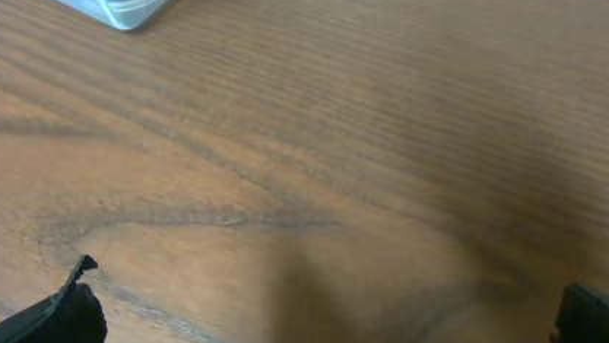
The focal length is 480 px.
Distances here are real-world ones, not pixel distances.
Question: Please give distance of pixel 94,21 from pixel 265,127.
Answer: Measured point to point, pixel 94,21 and pixel 265,127 are 4.4 inches apart.

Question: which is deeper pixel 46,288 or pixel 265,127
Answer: Seen from the camera, of pixel 46,288 and pixel 265,127 the further one is pixel 265,127.

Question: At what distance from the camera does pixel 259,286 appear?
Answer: The scene depth at pixel 259,286 is 7.3 inches.

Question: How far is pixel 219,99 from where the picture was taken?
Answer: In camera coordinates, pixel 219,99 has a depth of 8.8 inches.

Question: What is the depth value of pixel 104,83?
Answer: By my estimate, pixel 104,83 is 9.0 inches from the camera.

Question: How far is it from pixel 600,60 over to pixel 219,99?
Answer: Between pixel 600,60 and pixel 219,99, the distance is 7.7 inches.

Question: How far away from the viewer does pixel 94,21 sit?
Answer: Seen from the camera, pixel 94,21 lies at a depth of 9.7 inches.

